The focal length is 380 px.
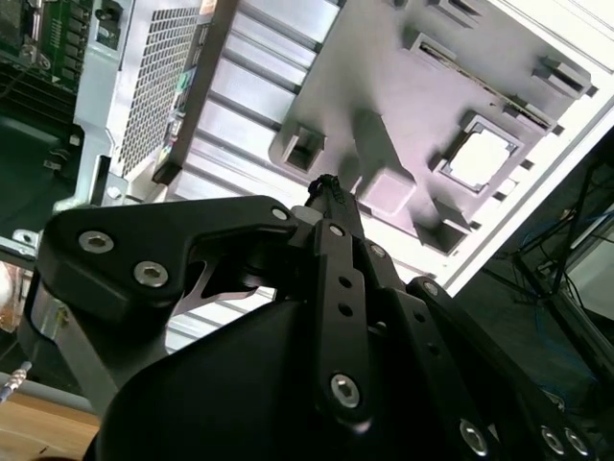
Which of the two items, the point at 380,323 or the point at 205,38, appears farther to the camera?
the point at 205,38

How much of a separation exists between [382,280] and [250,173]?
0.297m

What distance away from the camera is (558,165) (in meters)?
0.373

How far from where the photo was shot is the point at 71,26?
1.003 feet

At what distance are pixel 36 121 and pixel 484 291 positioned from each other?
154.3 cm

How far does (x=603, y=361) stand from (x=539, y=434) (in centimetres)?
135.0

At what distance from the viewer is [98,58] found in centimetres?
17.7

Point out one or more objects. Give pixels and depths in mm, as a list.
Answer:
- cpu (480, 157): 349 mm
- tray (384, 78): 331 mm

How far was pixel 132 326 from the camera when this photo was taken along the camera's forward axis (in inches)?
2.85

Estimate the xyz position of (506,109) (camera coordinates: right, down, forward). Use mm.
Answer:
(179, -105, 337)

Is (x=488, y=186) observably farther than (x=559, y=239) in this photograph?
No

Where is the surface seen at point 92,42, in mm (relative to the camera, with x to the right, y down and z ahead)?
(-99, -86, 174)

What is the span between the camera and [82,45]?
31.2 centimetres

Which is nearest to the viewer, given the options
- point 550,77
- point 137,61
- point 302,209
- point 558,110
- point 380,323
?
point 380,323

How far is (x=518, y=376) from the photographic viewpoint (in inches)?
3.76

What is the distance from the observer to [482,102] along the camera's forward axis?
338 millimetres

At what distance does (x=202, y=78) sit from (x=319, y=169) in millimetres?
136

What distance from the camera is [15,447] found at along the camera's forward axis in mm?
891
